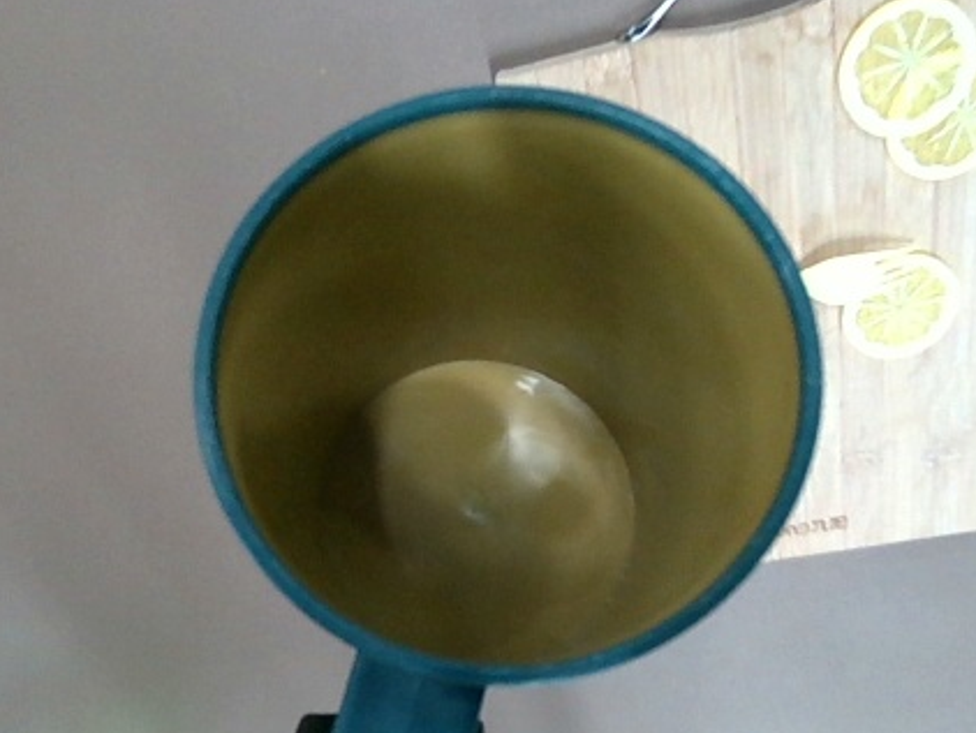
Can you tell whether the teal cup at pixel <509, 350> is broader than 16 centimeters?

no

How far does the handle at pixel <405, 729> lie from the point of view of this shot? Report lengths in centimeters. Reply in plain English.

The camera is separated from the handle at pixel <405, 729> by 12 centimeters.

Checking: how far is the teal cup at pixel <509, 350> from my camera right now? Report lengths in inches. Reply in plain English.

The camera sees the teal cup at pixel <509, 350> at a depth of 8 inches.

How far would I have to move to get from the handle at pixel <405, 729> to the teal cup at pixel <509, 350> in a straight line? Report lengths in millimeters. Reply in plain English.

As the crow flies, the handle at pixel <405, 729> to the teal cup at pixel <509, 350> is 104 millimeters.

